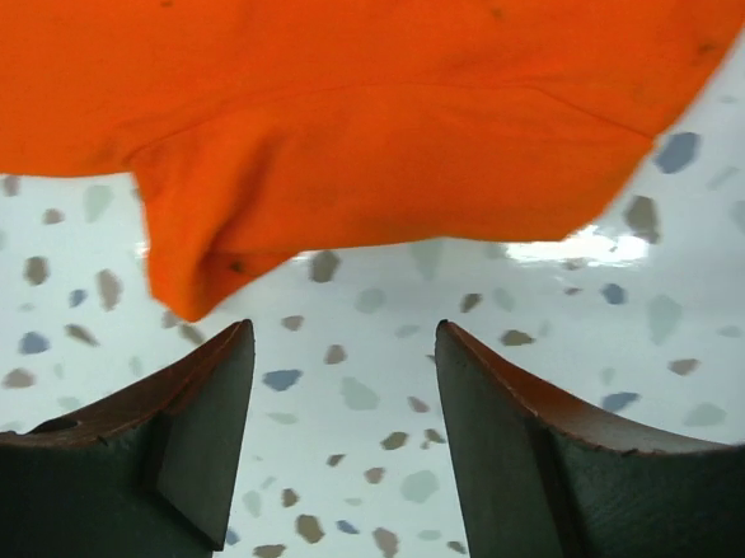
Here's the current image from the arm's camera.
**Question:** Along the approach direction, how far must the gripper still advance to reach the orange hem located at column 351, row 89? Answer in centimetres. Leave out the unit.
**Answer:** 9.5

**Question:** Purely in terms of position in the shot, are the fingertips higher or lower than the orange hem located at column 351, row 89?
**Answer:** lower

